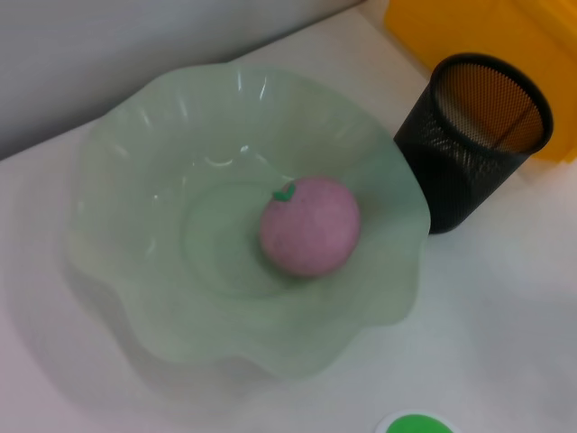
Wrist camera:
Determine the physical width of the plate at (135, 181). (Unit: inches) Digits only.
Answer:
8.4
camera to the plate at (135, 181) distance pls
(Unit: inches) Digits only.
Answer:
14.1
